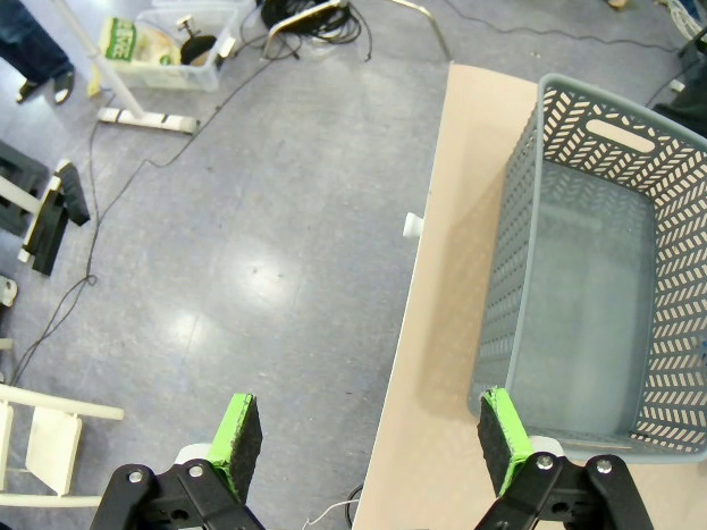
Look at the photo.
how far the surface at (42, 301) from the surface at (409, 511)
Measure in m. Return JSON.
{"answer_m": 1.60}
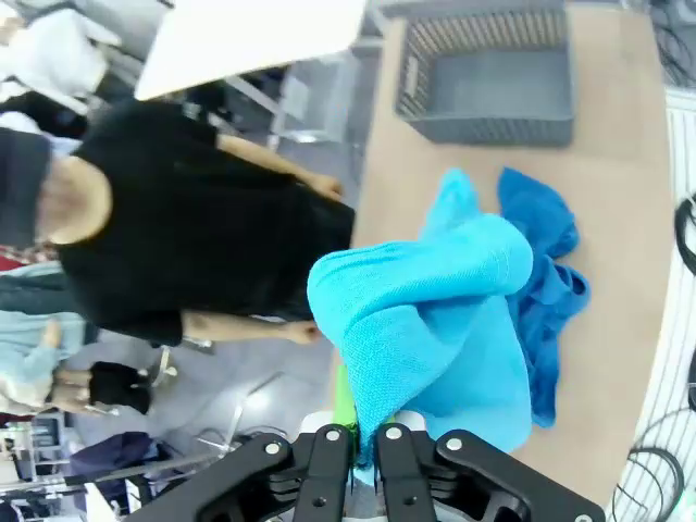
how far the surface at (659, 322) from the surface at (406, 36)
Measure in m. Return JSON.
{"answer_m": 0.66}
